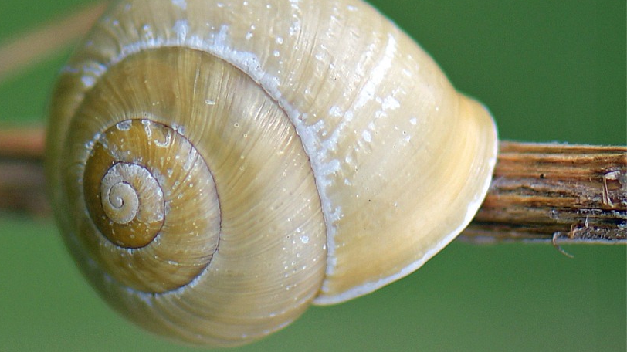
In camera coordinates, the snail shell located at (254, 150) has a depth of 4.5cm.
